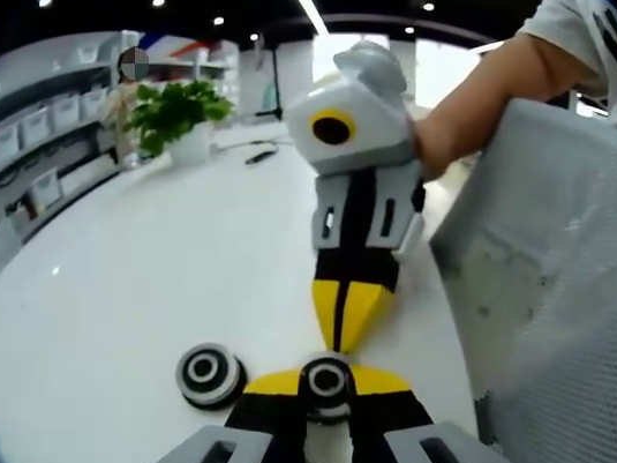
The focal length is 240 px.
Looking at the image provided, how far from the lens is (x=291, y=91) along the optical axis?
421.2 cm

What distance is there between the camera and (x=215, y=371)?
4.58 inches

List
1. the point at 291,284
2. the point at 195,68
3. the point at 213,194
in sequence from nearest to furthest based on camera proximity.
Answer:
the point at 291,284 < the point at 213,194 < the point at 195,68

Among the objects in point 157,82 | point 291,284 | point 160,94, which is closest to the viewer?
point 291,284

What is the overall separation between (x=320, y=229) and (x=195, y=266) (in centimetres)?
14.7

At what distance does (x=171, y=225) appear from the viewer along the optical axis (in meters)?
0.330

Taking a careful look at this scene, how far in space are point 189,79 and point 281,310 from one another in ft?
12.539

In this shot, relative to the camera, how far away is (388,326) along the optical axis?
0.523 feet

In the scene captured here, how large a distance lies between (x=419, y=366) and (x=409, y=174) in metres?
0.124

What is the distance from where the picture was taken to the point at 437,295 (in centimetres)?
18.0

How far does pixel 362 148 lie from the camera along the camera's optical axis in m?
0.136

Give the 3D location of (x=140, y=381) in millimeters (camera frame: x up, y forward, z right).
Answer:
(-104, 121, -125)

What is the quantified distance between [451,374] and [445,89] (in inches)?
215.18

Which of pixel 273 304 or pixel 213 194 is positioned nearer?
pixel 273 304

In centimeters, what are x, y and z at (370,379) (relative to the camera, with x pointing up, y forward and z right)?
(-6.2, 8.7, 2.6)

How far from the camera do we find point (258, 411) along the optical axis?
0.067 m

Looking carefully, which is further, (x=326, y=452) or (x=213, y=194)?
(x=213, y=194)

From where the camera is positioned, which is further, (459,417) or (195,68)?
(195,68)

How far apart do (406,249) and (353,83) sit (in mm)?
98

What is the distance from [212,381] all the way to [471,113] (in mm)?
313

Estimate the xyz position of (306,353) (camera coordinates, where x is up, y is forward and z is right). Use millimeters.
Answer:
(-80, 146, -2)

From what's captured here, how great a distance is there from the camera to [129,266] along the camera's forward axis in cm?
24.8

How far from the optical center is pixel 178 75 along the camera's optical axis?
8.316 ft
